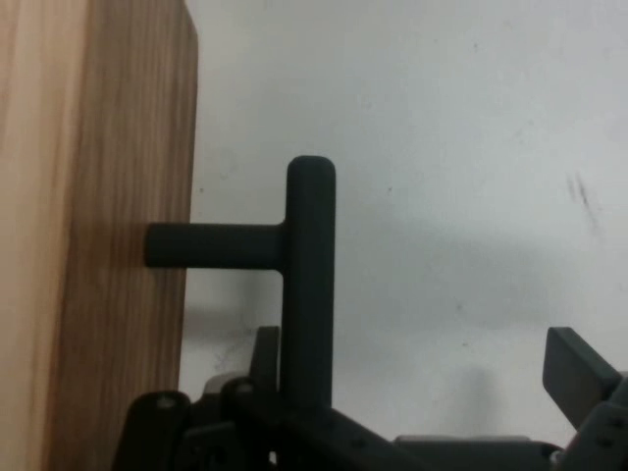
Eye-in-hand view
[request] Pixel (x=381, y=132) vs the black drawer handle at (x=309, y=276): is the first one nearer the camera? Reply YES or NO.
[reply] NO
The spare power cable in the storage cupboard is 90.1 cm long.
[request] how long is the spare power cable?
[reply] The spare power cable is 90.1 cm long.
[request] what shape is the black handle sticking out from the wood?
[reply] It's T-shaped, with a rounded bar on a single post.
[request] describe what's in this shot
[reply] A black gripper is at a black bar handle attached to a wooden piece on the left, with a scuffed pale surface behind it.
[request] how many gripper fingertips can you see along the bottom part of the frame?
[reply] Two gripper fingertips are visible.
